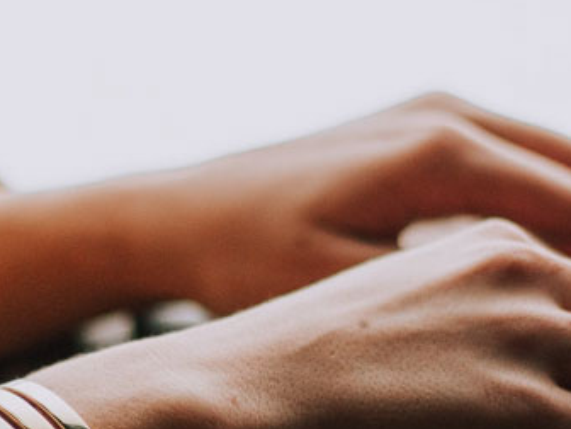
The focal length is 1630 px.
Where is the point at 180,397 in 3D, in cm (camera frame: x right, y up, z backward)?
(-3, -6, -52)

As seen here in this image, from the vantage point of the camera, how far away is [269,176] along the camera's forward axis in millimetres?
739

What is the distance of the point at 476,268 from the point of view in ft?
1.97

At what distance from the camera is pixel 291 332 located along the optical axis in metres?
0.57

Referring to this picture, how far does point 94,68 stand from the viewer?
1283mm

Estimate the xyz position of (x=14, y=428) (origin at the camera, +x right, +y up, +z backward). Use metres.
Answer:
(-0.08, -0.07, -0.50)

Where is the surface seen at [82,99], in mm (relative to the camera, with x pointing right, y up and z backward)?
(-161, 91, -1289)

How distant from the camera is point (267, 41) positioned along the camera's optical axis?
4.22 feet

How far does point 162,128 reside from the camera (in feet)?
4.26

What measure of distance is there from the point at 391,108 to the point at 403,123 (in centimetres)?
4

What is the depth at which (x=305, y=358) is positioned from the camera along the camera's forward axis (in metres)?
0.56

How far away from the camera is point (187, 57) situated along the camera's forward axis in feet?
4.22

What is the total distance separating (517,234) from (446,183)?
7 centimetres

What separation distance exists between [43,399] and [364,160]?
0.82ft

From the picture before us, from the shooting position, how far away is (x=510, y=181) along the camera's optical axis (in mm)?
701
